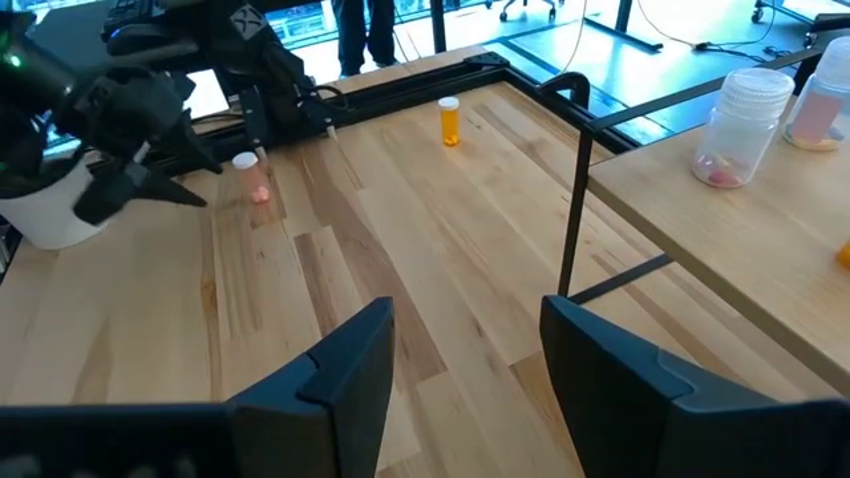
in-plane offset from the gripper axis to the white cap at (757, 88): 157 mm right and 51 mm up.
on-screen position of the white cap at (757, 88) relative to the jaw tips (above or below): Above.
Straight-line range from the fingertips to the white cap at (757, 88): 216 mm.
